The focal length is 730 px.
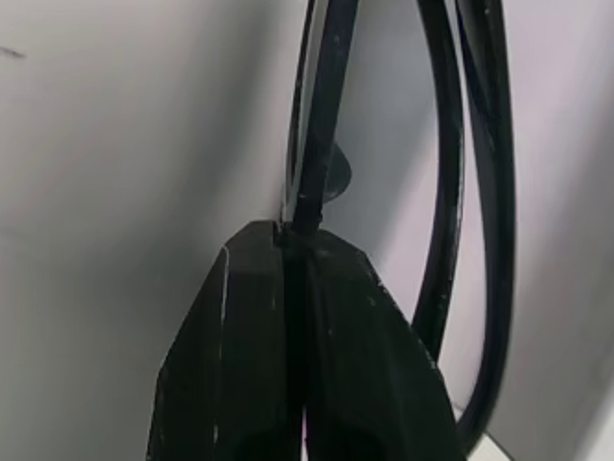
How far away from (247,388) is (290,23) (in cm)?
12.0

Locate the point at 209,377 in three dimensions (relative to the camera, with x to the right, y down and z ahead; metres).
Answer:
(-0.012, 0.018, 0.089)

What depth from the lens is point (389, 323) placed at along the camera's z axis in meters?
0.099

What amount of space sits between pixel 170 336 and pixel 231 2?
0.092m

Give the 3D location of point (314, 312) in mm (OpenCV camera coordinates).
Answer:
(1, 11, 102)

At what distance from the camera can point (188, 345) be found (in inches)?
3.83

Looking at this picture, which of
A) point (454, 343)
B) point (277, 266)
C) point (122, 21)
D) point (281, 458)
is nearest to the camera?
point (281, 458)

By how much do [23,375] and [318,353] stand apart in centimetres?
12.4

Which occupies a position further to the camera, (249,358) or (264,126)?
(264,126)

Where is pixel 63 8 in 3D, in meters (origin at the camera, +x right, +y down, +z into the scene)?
(-0.056, -0.051, 0.159)

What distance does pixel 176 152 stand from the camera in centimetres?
18.4

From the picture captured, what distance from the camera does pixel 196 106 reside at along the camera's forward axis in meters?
0.182

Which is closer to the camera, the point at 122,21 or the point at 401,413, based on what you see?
the point at 401,413

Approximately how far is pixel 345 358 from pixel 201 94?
0.350ft

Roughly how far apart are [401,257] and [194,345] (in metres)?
0.134

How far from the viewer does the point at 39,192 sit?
17.3cm

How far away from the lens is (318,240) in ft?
0.398

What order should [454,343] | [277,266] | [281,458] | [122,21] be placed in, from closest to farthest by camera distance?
[281,458] < [277,266] < [122,21] < [454,343]

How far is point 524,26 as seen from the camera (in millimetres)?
213

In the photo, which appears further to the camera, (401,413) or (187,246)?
(187,246)

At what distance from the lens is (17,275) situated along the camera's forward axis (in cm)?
17.8

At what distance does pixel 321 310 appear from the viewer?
0.332ft

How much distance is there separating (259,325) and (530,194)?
15.5 cm
